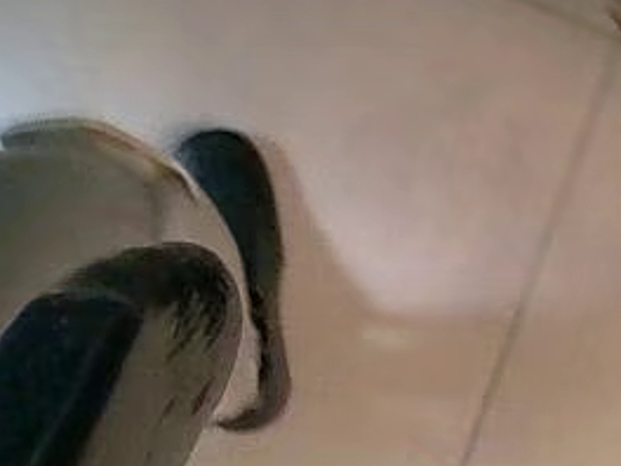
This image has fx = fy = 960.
Query: Could you estimate how far the spot at pixel (579,212) is from the camera? Use a full sentence.
Result: Measured from the camera, the spot at pixel (579,212) is 23.8 inches away.
Query: What's the depth to the spot at pixel (410,121)? Use a full sentence.
Result: The spot at pixel (410,121) is at a depth of 23.9 inches.
Query: Hey, which is nearer the camera, the spot at pixel (15,335) or the spot at pixel (530,15)? Use a full sentence.
Result: Between the spot at pixel (15,335) and the spot at pixel (530,15), the one closer to the camera is the spot at pixel (15,335).
Query: Estimate depth: the spot at pixel (379,20). Use a full sentence.
Result: The picture puts the spot at pixel (379,20) at a depth of 23.7 inches.
Query: Guess how far the spot at pixel (605,121) is from the lens. Use a full sentence.
Result: Looking through the camera, the spot at pixel (605,121) is about 23.5 inches away.
